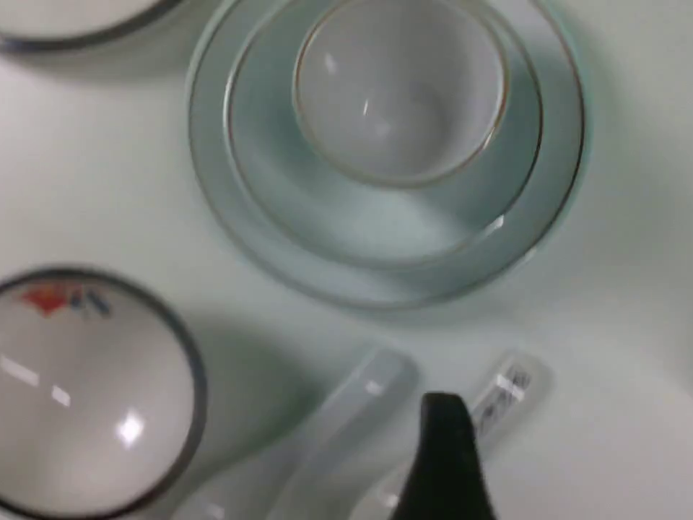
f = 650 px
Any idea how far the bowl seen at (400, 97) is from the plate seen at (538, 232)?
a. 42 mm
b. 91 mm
b
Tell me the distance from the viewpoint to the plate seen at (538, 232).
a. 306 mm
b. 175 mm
a
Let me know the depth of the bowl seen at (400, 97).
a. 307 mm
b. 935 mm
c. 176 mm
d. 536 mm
a
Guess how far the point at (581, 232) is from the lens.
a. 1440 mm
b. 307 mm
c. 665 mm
b
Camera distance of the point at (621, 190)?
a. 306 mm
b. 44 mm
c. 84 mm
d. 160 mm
a
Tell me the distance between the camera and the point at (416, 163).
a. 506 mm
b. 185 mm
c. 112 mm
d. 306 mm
d
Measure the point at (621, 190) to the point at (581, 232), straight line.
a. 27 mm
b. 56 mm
a
